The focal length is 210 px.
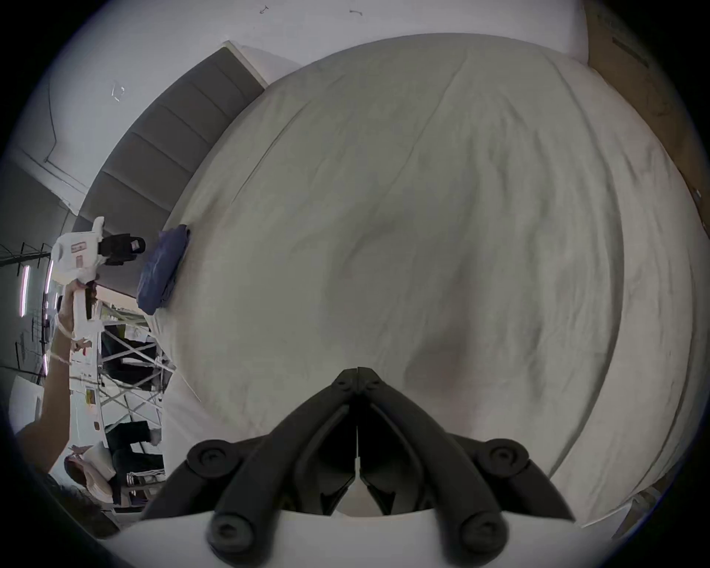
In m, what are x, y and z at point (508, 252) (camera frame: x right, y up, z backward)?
(0.112, 0.024, -0.125)

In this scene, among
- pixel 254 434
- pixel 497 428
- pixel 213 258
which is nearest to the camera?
pixel 497 428

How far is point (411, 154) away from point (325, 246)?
0.128 metres

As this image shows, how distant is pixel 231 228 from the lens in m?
0.269

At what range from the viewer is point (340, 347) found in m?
0.156

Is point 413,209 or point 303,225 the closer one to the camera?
point 413,209

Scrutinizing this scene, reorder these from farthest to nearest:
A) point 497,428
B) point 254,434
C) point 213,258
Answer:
point 213,258, point 254,434, point 497,428

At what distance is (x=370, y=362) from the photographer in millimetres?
144

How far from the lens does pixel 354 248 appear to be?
17.6cm

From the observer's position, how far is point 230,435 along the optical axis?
172mm

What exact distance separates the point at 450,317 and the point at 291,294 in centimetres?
13.6

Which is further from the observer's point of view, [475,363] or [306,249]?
[306,249]

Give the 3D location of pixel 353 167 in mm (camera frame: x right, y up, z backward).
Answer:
(-2, 127, -206)

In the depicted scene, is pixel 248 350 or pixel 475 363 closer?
pixel 475 363

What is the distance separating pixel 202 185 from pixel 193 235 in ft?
0.696

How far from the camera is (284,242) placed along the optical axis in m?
0.211

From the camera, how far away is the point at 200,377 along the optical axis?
0.216 meters

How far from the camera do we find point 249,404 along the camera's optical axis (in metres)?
0.174

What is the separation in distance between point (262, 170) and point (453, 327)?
342mm

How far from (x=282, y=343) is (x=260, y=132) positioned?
1.534 ft

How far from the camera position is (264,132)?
356mm

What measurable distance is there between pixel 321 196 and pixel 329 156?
0.216 ft

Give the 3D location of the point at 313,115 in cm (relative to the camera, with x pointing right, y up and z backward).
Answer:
(-7.4, 30.1, -29.2)
